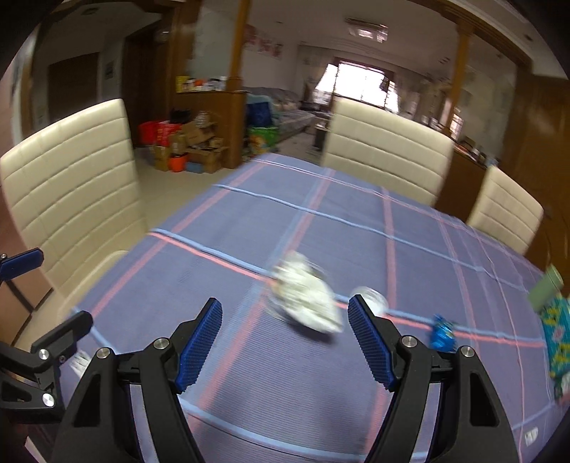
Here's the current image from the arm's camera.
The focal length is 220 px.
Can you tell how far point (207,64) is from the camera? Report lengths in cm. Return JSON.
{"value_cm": 171.8}
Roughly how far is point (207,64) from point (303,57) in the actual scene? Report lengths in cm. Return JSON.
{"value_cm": 402.2}
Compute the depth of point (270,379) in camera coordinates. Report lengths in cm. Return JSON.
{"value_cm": 16.2}
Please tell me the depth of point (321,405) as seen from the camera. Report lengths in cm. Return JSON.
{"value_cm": 14.7}
